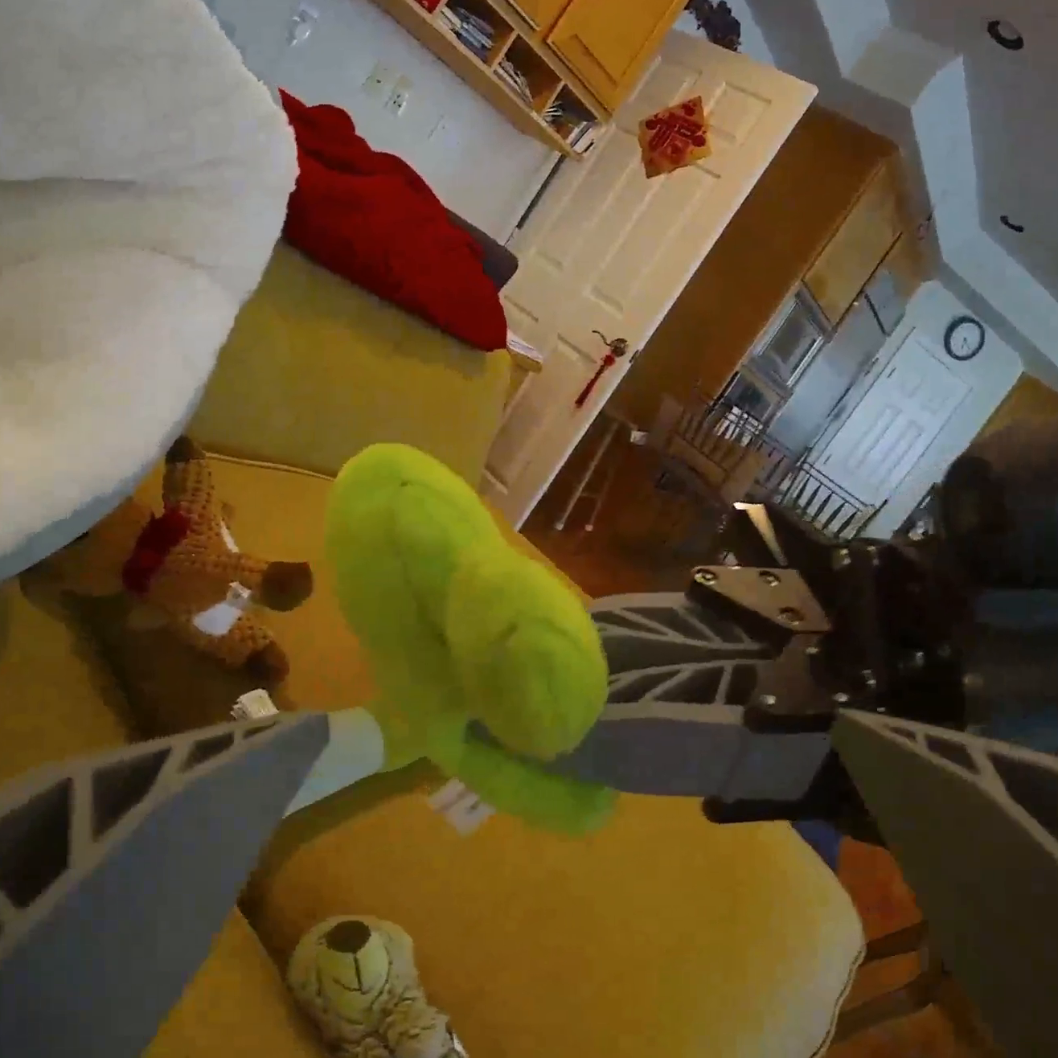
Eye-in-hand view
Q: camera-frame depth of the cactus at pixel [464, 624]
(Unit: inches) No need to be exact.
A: 6 in
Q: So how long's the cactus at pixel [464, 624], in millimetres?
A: 85 mm
